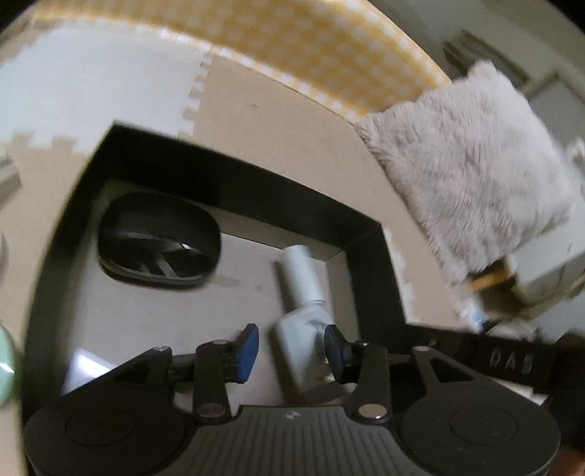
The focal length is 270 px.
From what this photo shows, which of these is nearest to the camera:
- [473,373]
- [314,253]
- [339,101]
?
[473,373]

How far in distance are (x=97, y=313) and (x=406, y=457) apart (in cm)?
15.5

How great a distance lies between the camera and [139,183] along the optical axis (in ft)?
0.47

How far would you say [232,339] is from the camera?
16.6cm

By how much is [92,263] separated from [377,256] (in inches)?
7.66

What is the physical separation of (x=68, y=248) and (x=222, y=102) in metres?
0.27

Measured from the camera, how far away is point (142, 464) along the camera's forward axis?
0.04 meters

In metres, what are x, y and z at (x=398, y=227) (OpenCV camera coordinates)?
(0.163, -0.060, 0.390)

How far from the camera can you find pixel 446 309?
383 millimetres

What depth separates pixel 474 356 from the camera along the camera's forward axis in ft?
0.30

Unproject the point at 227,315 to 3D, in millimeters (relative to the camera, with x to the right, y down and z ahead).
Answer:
(-41, 31, 172)

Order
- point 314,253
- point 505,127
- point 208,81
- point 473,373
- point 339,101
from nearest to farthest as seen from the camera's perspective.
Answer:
point 473,373 → point 314,253 → point 208,81 → point 505,127 → point 339,101

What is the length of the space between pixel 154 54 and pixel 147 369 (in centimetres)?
38.9

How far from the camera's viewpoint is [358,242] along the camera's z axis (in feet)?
0.70

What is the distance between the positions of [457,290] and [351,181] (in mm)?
300

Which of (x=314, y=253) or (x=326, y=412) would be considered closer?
(x=326, y=412)

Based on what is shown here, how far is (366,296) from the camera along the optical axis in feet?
0.66

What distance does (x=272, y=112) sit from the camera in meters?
0.33

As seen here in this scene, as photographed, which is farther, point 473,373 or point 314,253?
point 314,253

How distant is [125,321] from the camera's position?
0.13 metres

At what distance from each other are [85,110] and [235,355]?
9.80 inches

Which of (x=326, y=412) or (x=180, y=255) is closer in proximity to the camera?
(x=326, y=412)

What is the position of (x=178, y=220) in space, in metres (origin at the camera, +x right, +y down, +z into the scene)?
(-0.066, -0.027, 0.148)
